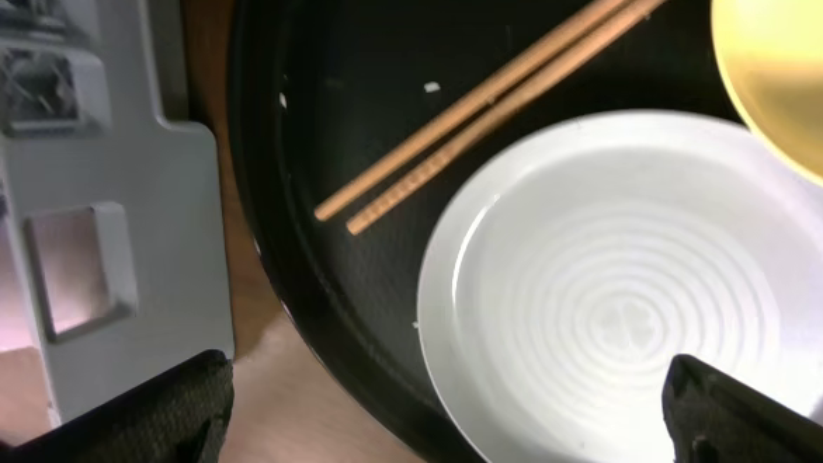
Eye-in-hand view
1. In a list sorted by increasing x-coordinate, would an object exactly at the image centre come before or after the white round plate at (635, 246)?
before
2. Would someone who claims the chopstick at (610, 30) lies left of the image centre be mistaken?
yes
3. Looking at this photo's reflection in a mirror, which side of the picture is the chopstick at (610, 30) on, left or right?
left
